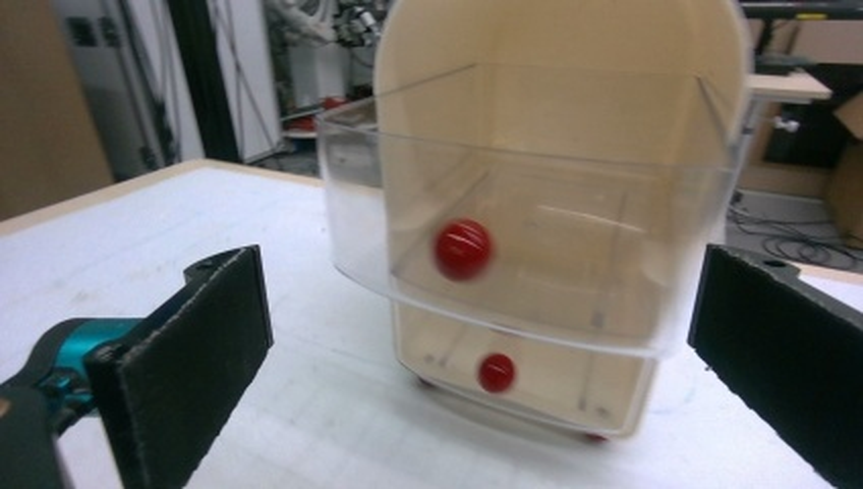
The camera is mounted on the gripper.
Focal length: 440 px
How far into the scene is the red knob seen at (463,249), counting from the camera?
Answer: About 12 centimetres.
